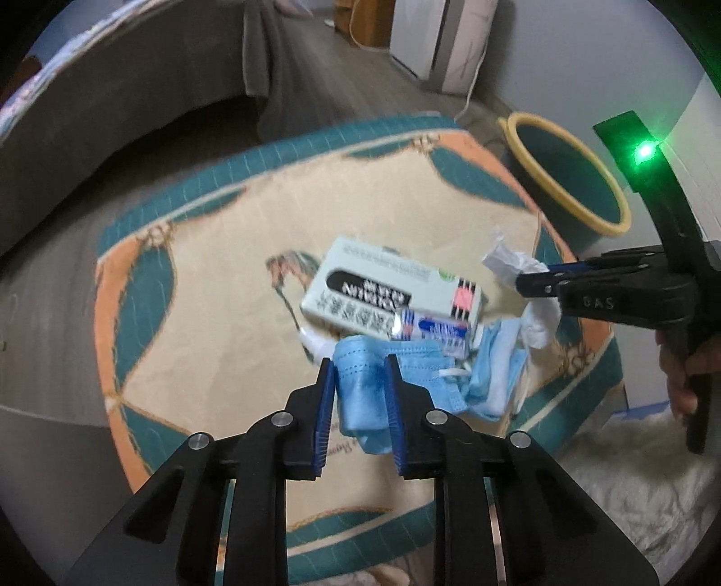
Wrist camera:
Question: Report the depth value at pixel (x=238, y=148).
Answer: ~0.622 m

Question: Range to pixel (x=137, y=214)?
Answer: ~0.232 m

Question: Which is at a greater distance from the camera, pixel (x=325, y=341) or pixel (x=571, y=239)?
Answer: Pixel (x=571, y=239)

Question: Roughly how far is pixel (x=569, y=294) from pixel (x=571, y=239) in the actual scene?
Answer: ~0.288 m

Question: Please verify whether the lens is less than 0.38 m from pixel (x=369, y=235).
Answer: Yes

